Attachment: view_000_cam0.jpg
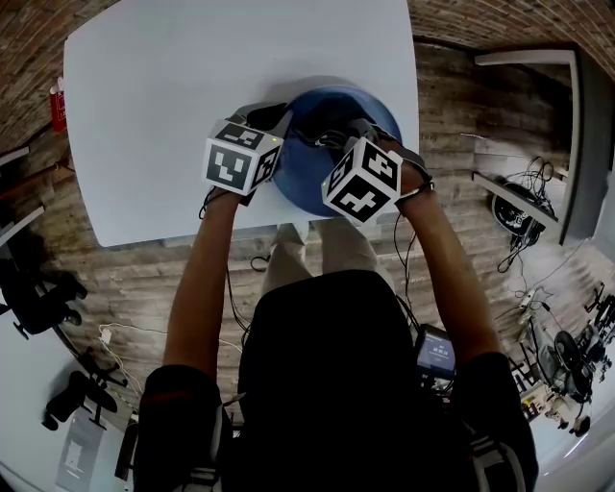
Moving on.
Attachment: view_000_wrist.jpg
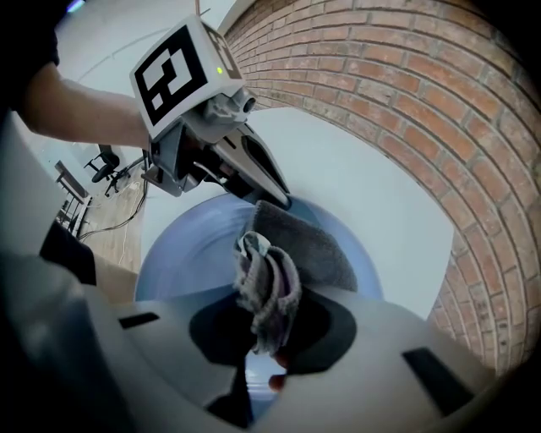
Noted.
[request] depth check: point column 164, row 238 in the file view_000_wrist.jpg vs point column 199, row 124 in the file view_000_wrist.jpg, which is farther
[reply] Looks like point column 164, row 238 in the file view_000_wrist.jpg.
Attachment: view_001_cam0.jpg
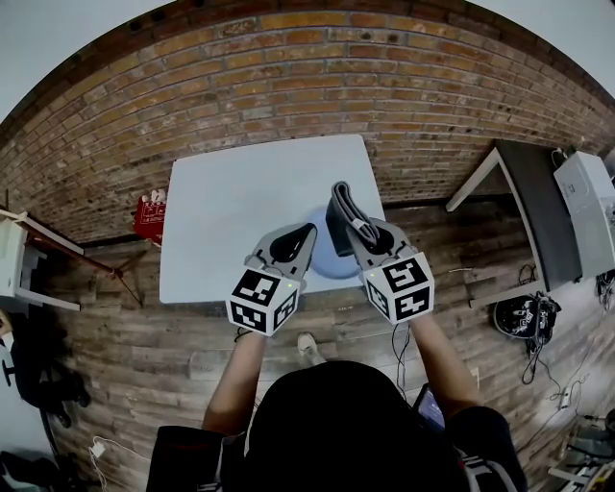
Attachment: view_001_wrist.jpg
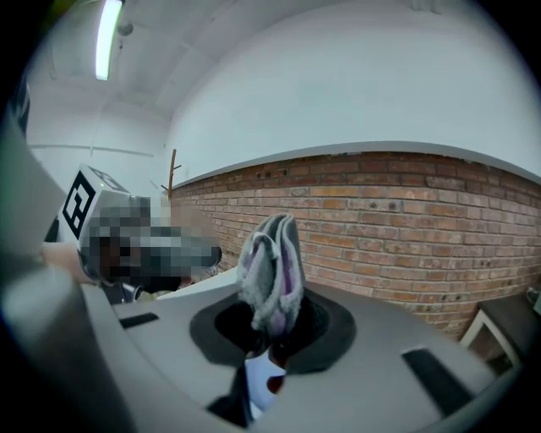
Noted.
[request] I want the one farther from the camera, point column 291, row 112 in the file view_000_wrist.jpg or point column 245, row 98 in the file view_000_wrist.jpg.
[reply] The more distant is point column 291, row 112 in the file view_000_wrist.jpg.
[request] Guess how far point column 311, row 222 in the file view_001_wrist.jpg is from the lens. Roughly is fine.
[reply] Depth: 64 cm.
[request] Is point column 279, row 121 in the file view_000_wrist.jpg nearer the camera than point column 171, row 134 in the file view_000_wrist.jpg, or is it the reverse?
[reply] Point column 171, row 134 in the file view_000_wrist.jpg is nearer.
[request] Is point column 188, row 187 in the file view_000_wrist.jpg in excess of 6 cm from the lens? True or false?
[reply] True
